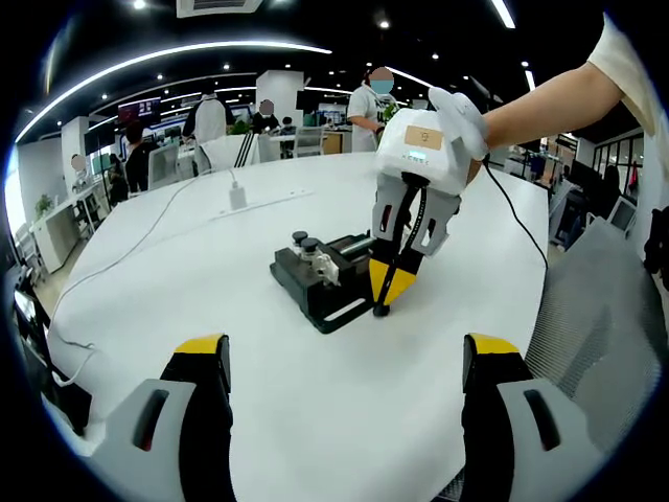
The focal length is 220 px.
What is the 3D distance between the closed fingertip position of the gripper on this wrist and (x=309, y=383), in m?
0.080

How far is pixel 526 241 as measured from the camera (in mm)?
396

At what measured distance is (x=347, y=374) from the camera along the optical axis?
6.65 inches

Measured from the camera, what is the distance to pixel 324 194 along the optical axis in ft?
1.945

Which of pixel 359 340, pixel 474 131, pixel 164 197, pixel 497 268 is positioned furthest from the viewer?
pixel 164 197

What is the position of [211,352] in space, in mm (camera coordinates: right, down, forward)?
(-59, 49, 78)

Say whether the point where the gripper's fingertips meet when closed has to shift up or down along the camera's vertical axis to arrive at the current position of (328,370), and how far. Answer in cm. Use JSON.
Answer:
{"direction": "down", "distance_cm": 5.3}

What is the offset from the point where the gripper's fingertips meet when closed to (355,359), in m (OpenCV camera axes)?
(0.009, 0.047, 0.068)

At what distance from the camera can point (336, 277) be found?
0.755 ft

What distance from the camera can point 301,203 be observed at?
521 millimetres

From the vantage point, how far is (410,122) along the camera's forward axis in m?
0.133

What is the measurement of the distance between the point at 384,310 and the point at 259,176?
75.0 cm

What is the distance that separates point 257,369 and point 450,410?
0.173m

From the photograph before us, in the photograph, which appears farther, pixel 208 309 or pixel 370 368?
pixel 208 309

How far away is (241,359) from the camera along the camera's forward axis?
173mm

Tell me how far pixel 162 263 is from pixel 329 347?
322mm

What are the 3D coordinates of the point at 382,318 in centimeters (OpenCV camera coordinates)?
(4.3, 8.0, 22.7)

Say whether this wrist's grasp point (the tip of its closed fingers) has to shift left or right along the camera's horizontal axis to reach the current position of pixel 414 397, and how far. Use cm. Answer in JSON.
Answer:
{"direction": "right", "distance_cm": 5.7}

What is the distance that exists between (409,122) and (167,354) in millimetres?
307

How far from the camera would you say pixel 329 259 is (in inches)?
9.28

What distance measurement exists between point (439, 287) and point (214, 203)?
57.4 cm

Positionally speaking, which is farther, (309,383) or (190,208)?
(190,208)

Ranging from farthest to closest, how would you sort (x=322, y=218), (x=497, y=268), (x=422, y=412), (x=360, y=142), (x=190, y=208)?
(x=360, y=142) > (x=190, y=208) > (x=322, y=218) > (x=497, y=268) > (x=422, y=412)

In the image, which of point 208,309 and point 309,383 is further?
point 208,309

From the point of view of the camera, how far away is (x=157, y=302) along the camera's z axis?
21.4 cm

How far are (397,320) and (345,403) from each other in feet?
0.355

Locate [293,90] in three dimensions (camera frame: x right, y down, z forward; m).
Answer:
(-1.275, -4.011, 4.682)
